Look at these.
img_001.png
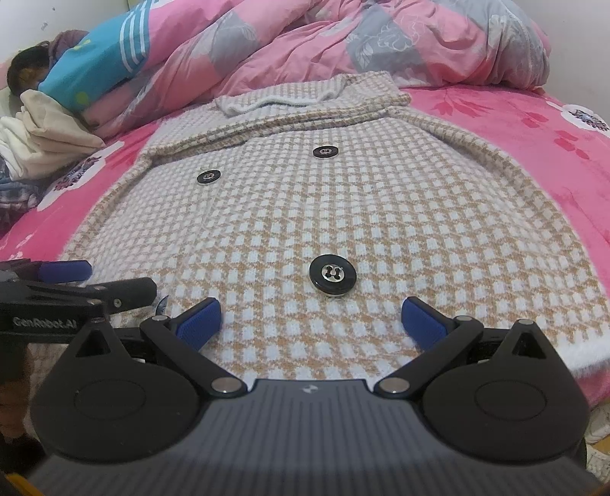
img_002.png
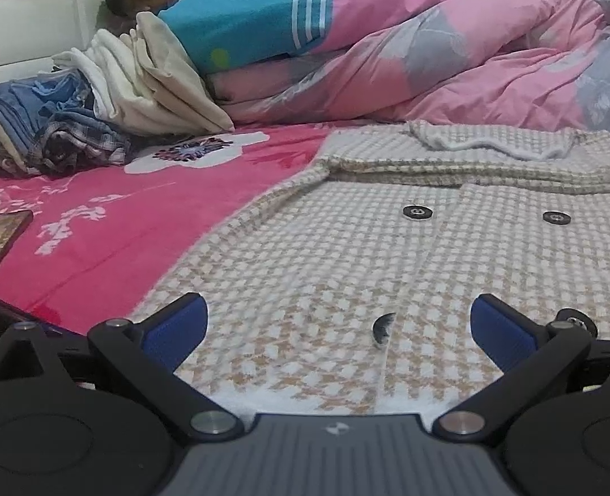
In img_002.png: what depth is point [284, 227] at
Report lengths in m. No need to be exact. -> 0.37
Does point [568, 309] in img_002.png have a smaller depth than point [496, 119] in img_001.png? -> yes
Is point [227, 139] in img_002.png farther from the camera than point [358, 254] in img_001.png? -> yes
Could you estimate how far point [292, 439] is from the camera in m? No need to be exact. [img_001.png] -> 0.04
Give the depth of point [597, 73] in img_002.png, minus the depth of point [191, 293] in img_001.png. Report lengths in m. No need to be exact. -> 0.41
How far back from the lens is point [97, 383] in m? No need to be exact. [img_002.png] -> 0.08
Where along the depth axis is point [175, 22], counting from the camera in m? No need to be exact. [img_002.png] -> 0.77
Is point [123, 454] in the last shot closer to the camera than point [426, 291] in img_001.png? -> yes
